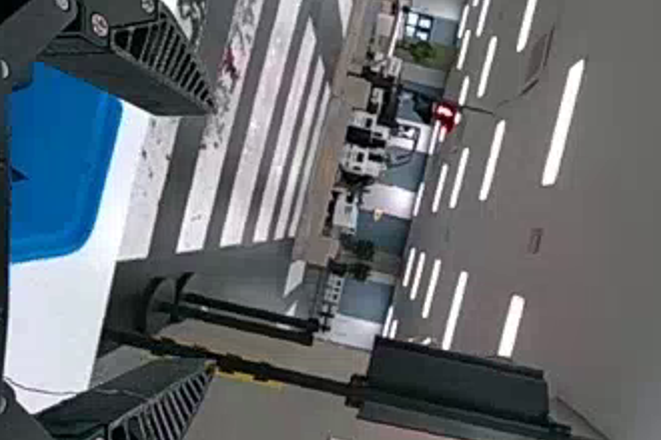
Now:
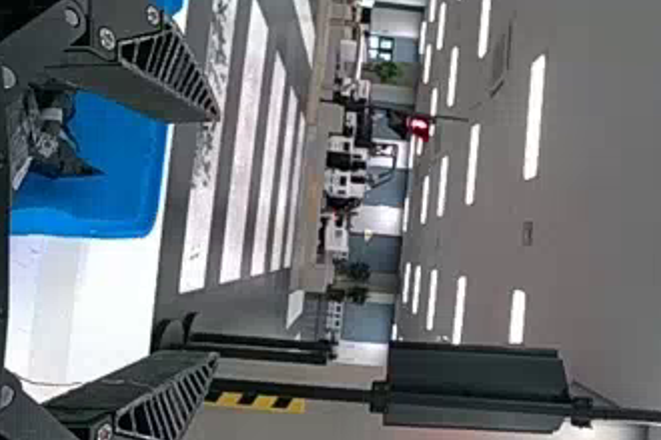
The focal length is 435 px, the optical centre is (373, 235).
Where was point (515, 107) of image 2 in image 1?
[545, 109]
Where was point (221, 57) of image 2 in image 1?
[249, 17]
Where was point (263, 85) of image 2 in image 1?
[290, 51]
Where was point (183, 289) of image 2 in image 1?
[180, 248]
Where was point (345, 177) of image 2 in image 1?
[363, 153]
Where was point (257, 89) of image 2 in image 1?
[283, 54]
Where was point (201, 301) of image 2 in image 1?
[198, 262]
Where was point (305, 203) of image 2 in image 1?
[318, 175]
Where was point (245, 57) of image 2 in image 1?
[275, 19]
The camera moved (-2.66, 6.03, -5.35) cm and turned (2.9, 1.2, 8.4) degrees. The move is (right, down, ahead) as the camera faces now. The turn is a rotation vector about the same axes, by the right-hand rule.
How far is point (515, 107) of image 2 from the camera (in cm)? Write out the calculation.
Match in image 1: (545, 109)
Lens distortion: small
Corrected for the turn = (545, 109) rotated by (-2.9, -1.2, -8.4) degrees = (514, 111)
Disparity in y = 111 - 107 = 4 px, too small to triangulate
Depth ≈ 502.3 cm
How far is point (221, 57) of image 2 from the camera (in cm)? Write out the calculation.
Match in image 1: (249, 17)
Lens distortion: small
Corrected for the turn = (249, 17) rotated by (-2.9, -1.2, -8.4) degrees = (214, 63)
Disparity in x = 214 - 221 = -7 px, too small to triangulate
Depth ≈ 277.0 cm
